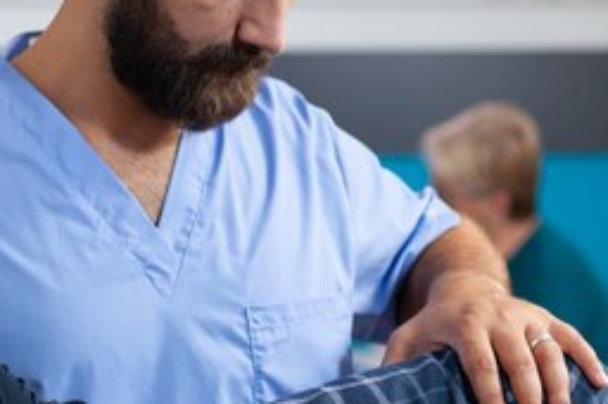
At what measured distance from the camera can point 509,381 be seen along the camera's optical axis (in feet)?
4.87

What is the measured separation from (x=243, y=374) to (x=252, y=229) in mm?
133

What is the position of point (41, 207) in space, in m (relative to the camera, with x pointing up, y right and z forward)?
(0.00, -0.21, 1.49)

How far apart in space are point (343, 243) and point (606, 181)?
248 cm

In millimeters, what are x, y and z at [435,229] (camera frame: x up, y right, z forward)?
(-25, 123, 1759)

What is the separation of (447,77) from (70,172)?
2.52m

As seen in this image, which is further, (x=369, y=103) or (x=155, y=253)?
(x=369, y=103)

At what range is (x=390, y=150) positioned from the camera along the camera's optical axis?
13.1ft

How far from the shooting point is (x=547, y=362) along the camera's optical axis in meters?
1.49

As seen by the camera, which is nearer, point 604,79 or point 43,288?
point 43,288

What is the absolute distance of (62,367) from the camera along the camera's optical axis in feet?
4.72

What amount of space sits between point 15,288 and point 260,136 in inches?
12.6

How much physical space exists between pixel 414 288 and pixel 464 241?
6 cm

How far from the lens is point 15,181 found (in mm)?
1500

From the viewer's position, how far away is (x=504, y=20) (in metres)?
3.99

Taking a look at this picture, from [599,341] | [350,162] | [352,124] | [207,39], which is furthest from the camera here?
[352,124]

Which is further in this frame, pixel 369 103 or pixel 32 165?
pixel 369 103

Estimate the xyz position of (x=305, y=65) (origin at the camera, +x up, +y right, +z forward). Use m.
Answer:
(0.29, 0.00, 3.94)

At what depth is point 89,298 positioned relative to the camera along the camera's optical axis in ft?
4.78

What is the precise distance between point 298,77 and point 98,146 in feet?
7.88

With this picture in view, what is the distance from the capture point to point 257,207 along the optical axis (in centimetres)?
161

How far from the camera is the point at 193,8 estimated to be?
1.44 meters

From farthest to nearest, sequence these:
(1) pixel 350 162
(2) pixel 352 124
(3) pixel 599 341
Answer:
(2) pixel 352 124
(3) pixel 599 341
(1) pixel 350 162
